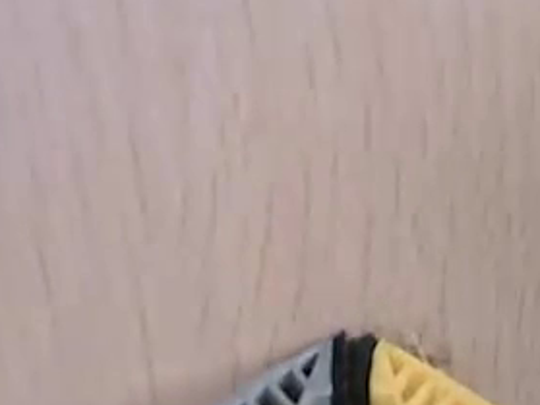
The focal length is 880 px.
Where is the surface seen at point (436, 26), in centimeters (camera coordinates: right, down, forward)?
(2.2, -2.3, 11.4)

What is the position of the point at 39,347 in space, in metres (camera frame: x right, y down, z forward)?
(-0.031, 0.020, 0.125)

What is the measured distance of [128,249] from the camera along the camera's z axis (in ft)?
0.398

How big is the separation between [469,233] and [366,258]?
0.015 metres

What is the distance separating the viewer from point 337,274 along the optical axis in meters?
0.124

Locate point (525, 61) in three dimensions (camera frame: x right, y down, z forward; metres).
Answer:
(0.034, -0.019, 0.116)

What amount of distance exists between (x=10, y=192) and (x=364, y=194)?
46mm

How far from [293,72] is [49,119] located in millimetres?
31

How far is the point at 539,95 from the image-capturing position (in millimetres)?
118

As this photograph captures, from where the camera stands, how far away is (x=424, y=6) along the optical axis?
113 mm

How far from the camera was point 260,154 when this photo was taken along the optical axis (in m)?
0.118

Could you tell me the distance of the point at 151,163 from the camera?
0.386 feet

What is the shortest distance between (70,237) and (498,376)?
0.066 metres

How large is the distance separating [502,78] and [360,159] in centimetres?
2.2

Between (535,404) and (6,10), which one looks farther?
(535,404)

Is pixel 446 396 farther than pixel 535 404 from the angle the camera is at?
No

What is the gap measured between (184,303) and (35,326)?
0.065 ft

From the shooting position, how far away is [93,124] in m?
0.116

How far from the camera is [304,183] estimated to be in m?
0.120

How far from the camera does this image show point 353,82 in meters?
0.116
